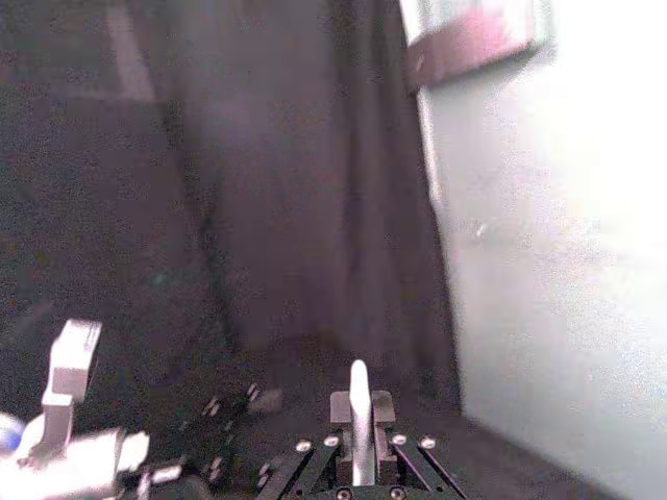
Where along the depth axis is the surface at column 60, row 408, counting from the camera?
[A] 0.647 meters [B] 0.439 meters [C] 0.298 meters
[C]
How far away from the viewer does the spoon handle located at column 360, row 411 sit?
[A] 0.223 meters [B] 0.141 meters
[B]
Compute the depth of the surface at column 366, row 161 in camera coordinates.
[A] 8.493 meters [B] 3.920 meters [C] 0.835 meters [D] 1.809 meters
[C]
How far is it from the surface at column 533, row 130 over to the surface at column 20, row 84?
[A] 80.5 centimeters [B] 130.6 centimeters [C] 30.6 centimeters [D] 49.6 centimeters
[A]
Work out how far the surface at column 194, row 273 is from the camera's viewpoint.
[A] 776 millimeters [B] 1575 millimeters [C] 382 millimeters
[A]
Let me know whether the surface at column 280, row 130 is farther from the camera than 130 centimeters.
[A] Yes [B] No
[B]
